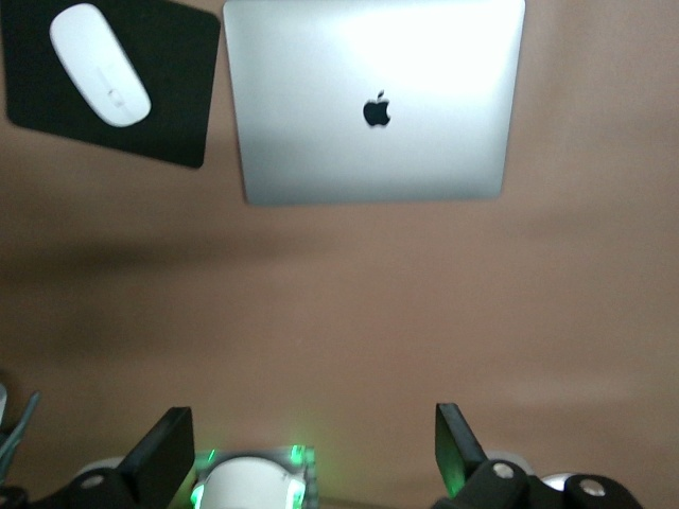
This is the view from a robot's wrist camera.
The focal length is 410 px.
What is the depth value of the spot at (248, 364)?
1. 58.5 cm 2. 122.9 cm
1
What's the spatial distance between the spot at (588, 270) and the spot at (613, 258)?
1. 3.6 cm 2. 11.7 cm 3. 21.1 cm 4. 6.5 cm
1
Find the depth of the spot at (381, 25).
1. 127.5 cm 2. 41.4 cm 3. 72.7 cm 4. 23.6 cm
2
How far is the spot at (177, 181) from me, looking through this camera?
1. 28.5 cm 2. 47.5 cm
2
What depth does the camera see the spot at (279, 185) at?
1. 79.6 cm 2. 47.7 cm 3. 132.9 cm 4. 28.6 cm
2
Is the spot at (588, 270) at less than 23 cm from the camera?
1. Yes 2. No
2
